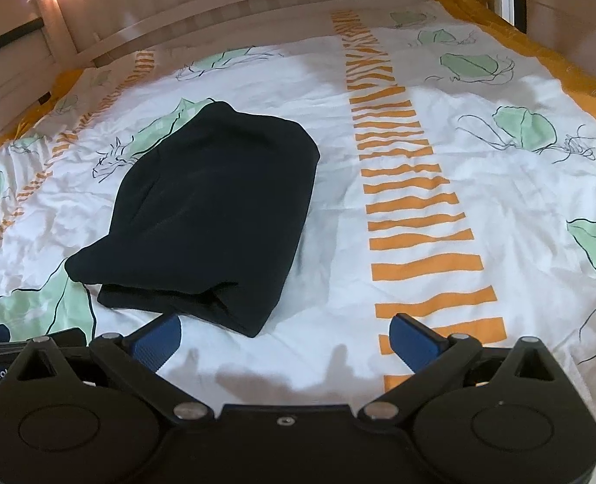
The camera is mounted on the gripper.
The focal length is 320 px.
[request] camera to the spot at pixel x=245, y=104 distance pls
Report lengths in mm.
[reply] 577 millimeters
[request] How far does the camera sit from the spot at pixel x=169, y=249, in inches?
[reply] 9.5 inches
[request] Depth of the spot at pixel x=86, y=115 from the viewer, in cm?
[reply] 83.2 centimeters
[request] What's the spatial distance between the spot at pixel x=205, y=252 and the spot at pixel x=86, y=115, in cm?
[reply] 96.3 centimeters
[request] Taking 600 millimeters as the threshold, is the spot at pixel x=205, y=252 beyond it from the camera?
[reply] nope
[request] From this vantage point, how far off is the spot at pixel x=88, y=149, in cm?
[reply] 65.1 centimeters
